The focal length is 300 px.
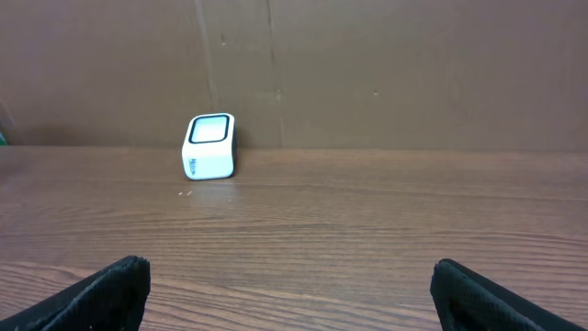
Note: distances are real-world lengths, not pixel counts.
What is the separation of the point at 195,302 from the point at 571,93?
66.1 cm

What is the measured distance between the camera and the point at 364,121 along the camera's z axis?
0.598 metres

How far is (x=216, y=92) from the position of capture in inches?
25.15

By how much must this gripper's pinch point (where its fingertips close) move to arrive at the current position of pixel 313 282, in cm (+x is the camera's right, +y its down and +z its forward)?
(2.4, 9.2, 22.4)

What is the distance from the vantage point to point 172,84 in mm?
653

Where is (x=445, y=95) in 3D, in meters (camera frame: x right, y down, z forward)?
(0.282, -0.127, 0.544)

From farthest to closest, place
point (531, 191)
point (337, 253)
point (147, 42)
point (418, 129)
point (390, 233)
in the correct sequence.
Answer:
1. point (147, 42)
2. point (418, 129)
3. point (531, 191)
4. point (390, 233)
5. point (337, 253)

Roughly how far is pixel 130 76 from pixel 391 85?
563mm

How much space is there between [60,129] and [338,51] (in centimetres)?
74.5

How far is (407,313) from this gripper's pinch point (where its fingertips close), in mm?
239

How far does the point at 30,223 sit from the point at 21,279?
0.467ft

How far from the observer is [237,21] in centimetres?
56.6

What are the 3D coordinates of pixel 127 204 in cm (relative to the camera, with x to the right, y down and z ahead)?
(-27.3, 6.7, 49.3)

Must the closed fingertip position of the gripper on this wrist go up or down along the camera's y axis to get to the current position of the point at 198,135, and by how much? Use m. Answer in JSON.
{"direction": "up", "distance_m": 0.088}

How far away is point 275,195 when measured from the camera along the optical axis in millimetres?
485

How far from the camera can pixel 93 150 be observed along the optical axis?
739mm

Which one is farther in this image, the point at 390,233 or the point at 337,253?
the point at 390,233

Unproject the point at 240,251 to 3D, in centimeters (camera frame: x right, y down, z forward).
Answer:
(-6.4, 10.9, 37.2)

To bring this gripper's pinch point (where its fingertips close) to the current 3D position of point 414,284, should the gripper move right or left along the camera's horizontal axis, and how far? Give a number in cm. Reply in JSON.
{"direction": "right", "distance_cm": 12.8}

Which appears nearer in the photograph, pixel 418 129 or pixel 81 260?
pixel 81 260

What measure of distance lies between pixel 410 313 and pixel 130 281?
0.888 feet

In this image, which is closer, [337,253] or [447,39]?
[337,253]

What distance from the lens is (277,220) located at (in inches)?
16.72

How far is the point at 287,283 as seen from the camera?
1.051 feet

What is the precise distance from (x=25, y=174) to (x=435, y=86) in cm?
85.4

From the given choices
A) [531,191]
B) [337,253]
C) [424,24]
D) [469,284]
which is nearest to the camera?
[469,284]

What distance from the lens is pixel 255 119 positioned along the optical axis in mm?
646
